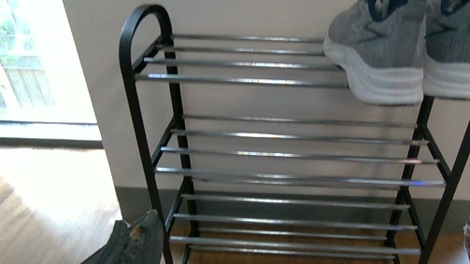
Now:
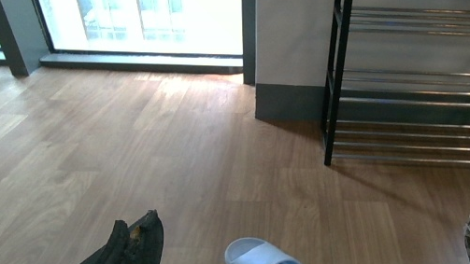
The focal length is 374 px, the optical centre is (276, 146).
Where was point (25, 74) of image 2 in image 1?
hidden
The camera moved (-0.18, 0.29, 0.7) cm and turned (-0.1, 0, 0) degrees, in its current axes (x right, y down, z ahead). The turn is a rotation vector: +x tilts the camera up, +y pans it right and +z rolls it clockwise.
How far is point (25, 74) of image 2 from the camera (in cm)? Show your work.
In image 1: hidden, so can't triangulate
Depth by eye ≈ 145.2 cm
